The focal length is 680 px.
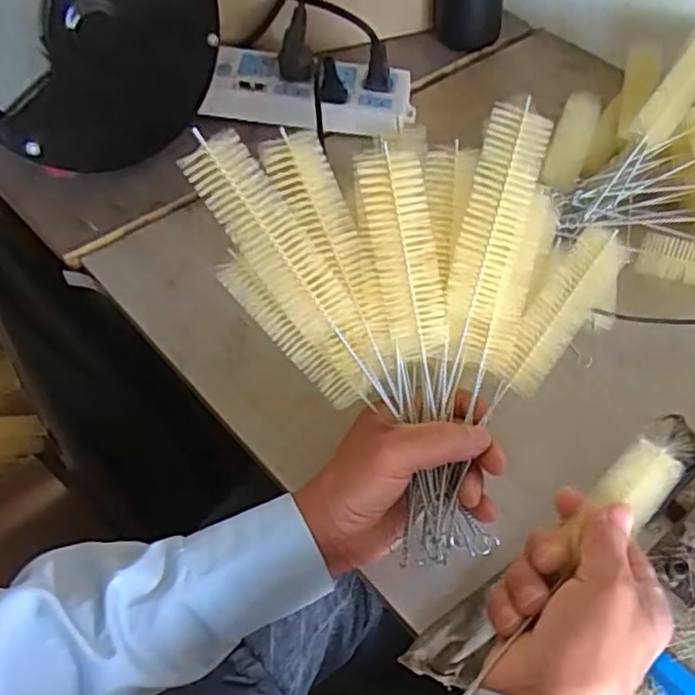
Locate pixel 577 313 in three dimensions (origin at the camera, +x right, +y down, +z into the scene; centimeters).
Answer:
(14.8, -2.1, 42.7)

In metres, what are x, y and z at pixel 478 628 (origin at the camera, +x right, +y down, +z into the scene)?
(0.080, 0.173, 0.392)

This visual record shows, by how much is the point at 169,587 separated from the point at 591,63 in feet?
2.313

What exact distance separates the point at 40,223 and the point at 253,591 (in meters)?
0.443

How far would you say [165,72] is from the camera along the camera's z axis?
2.204ft

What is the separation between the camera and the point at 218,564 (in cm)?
38.8

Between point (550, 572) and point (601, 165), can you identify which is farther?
point (601, 165)

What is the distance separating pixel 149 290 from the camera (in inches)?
25.00

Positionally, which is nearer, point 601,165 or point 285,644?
point 285,644

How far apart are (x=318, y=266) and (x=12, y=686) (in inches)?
10.92

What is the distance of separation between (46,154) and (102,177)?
7.3 cm

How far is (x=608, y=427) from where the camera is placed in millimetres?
491

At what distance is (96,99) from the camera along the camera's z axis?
25.93 inches

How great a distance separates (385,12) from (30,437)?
58.3cm

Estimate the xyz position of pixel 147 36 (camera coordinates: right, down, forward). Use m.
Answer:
(-0.161, -0.254, 0.654)

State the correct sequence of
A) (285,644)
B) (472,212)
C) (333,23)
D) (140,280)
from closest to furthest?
(472,212) → (285,644) → (140,280) → (333,23)

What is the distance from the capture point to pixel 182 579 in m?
0.387

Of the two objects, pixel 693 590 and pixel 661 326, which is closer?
pixel 693 590

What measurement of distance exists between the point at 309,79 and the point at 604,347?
1.339 ft

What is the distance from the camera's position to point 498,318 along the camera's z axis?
41.7cm

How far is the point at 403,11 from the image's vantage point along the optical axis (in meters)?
0.830

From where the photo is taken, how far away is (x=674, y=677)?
0.339 m

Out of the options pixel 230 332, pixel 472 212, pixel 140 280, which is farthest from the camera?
pixel 140 280
